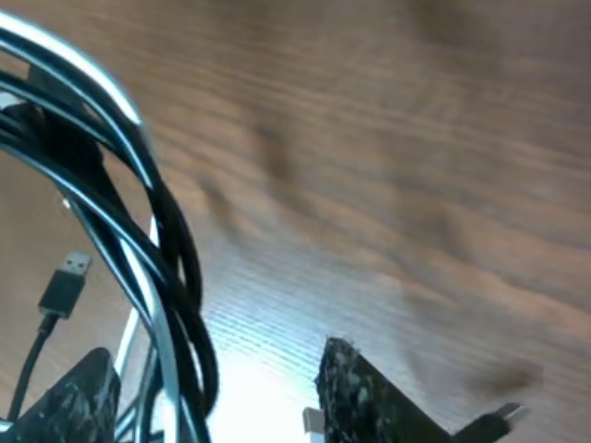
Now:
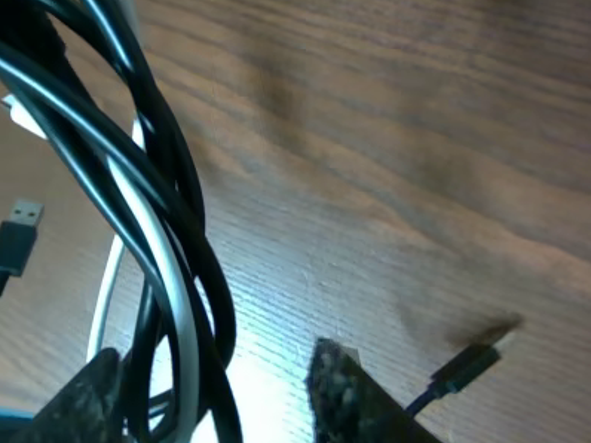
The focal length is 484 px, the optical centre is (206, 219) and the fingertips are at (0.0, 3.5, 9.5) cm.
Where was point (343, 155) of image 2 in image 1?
[349, 215]
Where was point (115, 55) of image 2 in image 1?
[138, 172]
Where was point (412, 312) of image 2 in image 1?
[419, 358]
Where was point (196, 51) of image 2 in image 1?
[215, 126]
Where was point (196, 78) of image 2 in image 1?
[216, 150]
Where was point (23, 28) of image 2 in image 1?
[75, 146]
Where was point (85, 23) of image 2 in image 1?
[116, 146]
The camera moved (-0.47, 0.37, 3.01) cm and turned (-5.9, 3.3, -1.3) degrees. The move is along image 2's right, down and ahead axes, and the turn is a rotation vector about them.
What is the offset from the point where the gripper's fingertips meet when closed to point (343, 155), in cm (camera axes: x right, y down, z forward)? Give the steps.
Match in image 1: (349, 215)
Lens distortion: small
Without the rotation = (349, 215) rotated by (5.9, -3.3, 1.3) degrees = (320, 168)
Shift in x = 320 - 343 = -23 px
Pixels from centre = 320 - 206 = 114 px
Depth = (focal length * move right - pixels from centre * move ahead) / shift = (484 * (-0.47) - 114 * 3.01) / (-23) = (-227.48 - 343.14) / (-23) = -570.62 / (-23) = 24.8 cm
Right of the camera = (x - centre x) * depth / focal length = (343 - 206) * 24.8 / 484 = 7.0 cm
Down from the camera = (y - centre y) * depth / focal length = (155 - 219) * 24.8 / 484 = -3.3 cm
Offset = (right, down, depth) - fingertips = (7.0, -3.3, 24.8) - (0.0, 3.5, 9.5) = (7.0, -6.8, 15.3) cm
Between the fingers? no
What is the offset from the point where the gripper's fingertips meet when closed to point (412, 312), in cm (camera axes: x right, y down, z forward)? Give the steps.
Match in image 1: (419, 358)
Lens distortion: small
Without the rotation = (419, 358) rotated by (5.9, -3.3, 1.3) degrees = (379, 307)
Shift in x = 379 - 412 = -33 px
Pixels from centre = 379 - 206 = 173 px
Depth = (focal length * move right - pixels from centre * move ahead) / shift = (484 * (-0.47) - 173 * 3.01) / (-33) = (-227.48 - 520.73) / (-33) = -748.21 / (-33) = 22.7 cm
Right of the camera = (x - centre x) * depth / focal length = (412 - 206) * 22.7 / 484 = 9.7 cm
Down from the camera = (y - centre y) * depth / focal length = (312 - 219) * 22.7 / 484 = 4.4 cm
Offset = (right, down, depth) - fingertips = (9.7, 4.4, 22.7) - (0.0, 3.5, 9.5) = (9.7, 0.9, 13.2) cm
Between the fingers? no
